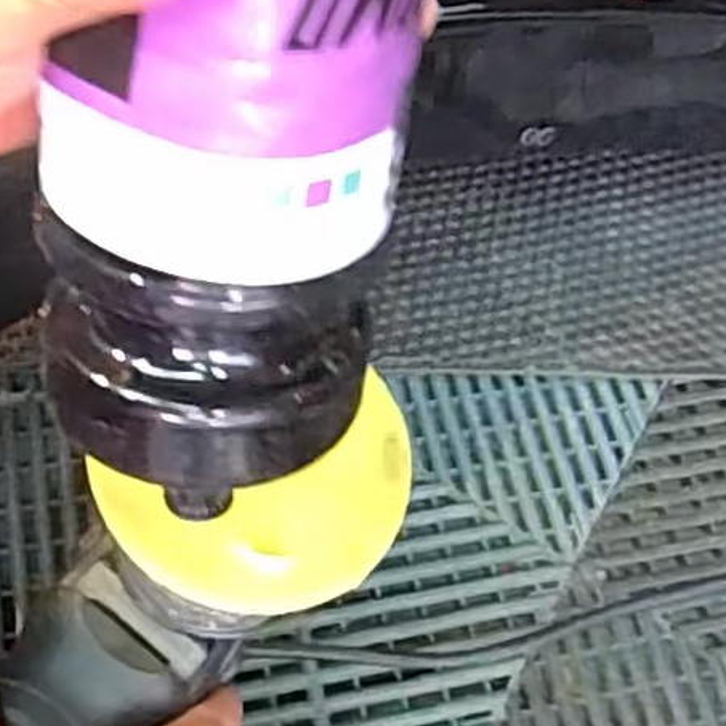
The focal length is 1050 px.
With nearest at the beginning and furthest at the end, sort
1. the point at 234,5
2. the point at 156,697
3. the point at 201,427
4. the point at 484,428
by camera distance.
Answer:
the point at 234,5, the point at 201,427, the point at 156,697, the point at 484,428

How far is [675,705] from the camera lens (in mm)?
520

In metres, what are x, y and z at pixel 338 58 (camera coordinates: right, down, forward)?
(-0.004, -0.054, 0.185)

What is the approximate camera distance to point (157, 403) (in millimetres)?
231

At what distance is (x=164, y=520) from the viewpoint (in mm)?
305

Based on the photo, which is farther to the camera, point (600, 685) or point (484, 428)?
point (484, 428)

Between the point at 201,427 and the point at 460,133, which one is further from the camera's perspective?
the point at 460,133

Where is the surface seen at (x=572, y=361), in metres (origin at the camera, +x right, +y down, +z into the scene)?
(0.114, -0.002, 0.588)

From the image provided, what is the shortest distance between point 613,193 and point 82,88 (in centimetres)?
49.3

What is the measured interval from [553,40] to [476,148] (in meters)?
0.063

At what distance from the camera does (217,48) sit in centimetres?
17.8

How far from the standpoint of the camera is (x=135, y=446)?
23.6cm

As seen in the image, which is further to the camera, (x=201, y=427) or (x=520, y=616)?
(x=520, y=616)

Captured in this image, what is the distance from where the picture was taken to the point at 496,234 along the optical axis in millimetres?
623

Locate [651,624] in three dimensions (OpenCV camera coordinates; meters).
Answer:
(0.139, 0.126, 0.534)

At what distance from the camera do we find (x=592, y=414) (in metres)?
0.584

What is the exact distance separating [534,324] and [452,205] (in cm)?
8.9

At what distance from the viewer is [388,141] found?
21.2 cm

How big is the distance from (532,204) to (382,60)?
452 mm

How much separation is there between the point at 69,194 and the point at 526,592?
14.90 inches

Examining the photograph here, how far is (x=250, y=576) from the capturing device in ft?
1.005

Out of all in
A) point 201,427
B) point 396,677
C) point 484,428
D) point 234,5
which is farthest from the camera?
point 484,428

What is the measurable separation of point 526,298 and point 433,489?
129 millimetres
